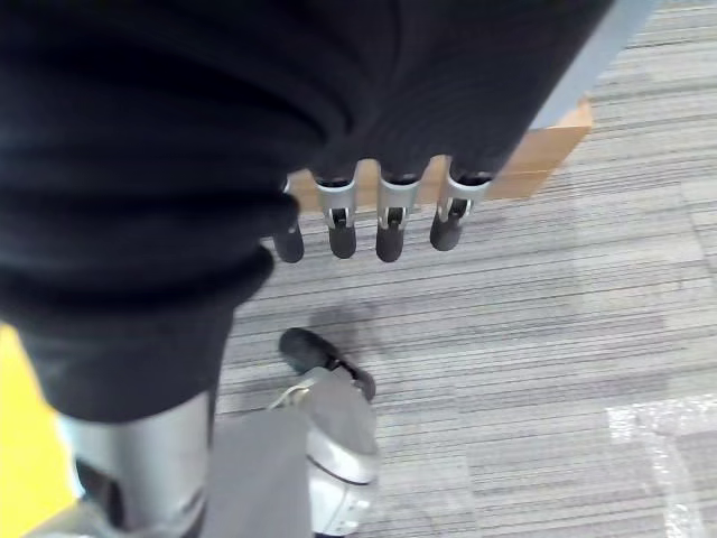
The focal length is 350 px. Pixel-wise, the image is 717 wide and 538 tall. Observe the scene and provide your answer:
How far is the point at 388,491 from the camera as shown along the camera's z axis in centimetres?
55.3

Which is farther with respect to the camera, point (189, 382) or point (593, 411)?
point (593, 411)

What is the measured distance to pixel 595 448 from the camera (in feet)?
1.786

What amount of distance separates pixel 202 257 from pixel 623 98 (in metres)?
0.900

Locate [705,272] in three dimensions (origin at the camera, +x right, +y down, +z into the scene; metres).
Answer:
(0.609, -0.022, 0.587)

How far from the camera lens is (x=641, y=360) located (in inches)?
22.32

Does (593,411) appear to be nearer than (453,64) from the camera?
No

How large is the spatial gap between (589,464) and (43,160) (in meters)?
0.708

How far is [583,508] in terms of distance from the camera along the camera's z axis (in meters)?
0.526

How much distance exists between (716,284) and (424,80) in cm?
79.3

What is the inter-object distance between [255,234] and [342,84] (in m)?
0.032

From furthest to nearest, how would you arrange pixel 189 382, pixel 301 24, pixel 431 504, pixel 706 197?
pixel 706 197
pixel 431 504
pixel 189 382
pixel 301 24

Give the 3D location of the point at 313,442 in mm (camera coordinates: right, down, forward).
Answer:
(-22, 118, 269)

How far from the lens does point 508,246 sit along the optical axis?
2.066ft

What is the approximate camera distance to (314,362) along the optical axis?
21.49 inches

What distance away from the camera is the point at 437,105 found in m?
0.082

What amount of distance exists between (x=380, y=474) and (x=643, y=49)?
0.942 meters

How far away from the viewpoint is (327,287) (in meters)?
0.642

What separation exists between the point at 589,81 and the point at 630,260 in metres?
0.348

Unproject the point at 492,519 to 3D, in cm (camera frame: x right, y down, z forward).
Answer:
(22.7, 35.2, 53.5)

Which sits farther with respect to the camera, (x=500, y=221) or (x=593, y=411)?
(x=500, y=221)

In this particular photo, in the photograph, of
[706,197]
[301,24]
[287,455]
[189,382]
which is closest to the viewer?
[301,24]

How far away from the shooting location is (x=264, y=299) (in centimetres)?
64.2
